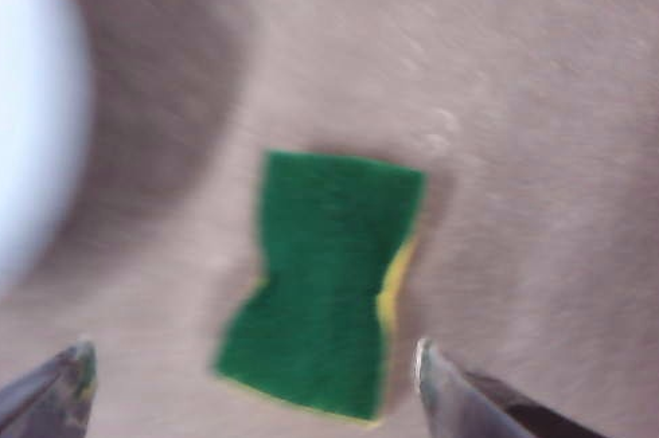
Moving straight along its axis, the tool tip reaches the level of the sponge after 10 cm.
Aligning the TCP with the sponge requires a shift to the right.
